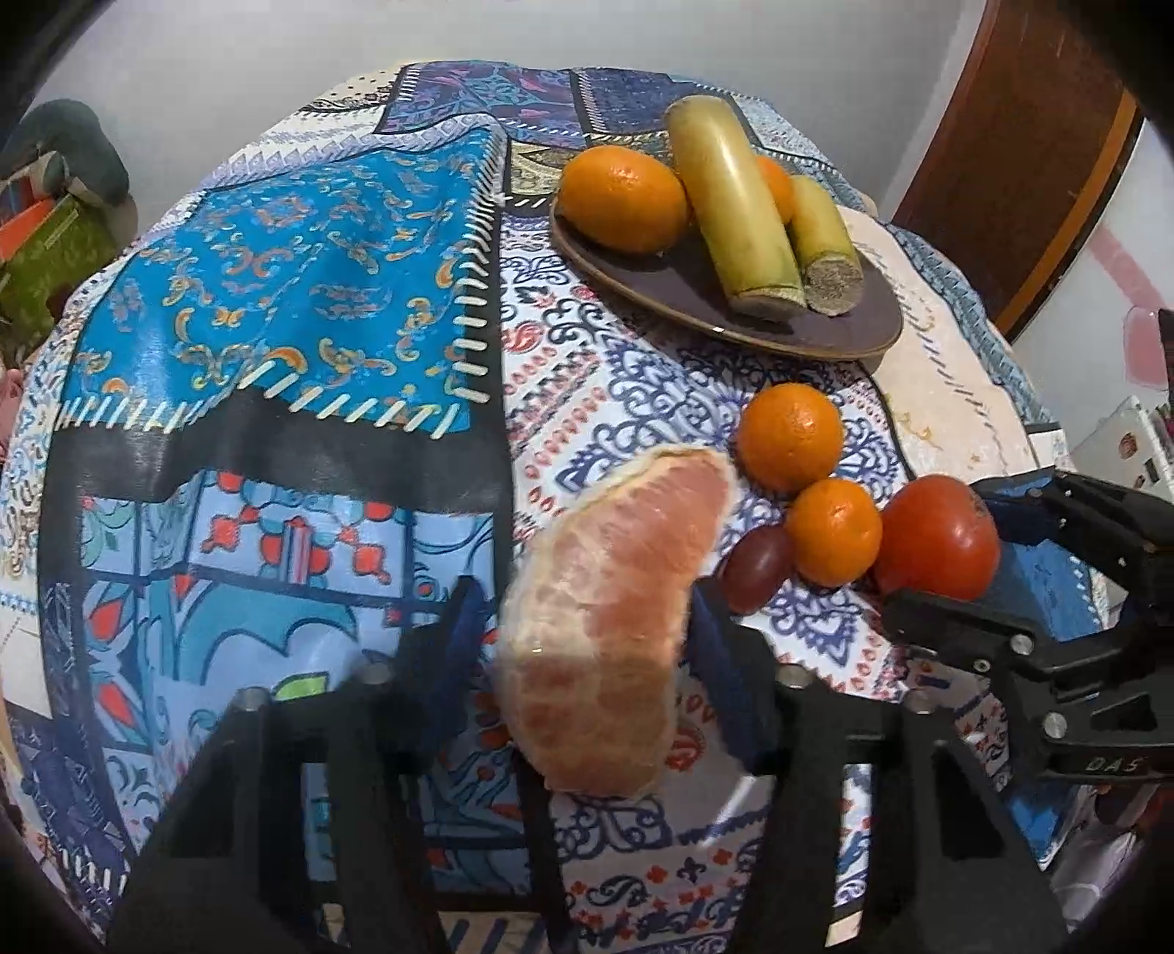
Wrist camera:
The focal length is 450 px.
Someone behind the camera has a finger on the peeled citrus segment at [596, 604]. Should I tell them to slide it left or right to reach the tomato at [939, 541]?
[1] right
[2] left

[1]

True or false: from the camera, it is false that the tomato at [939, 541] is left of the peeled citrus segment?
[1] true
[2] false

[1]

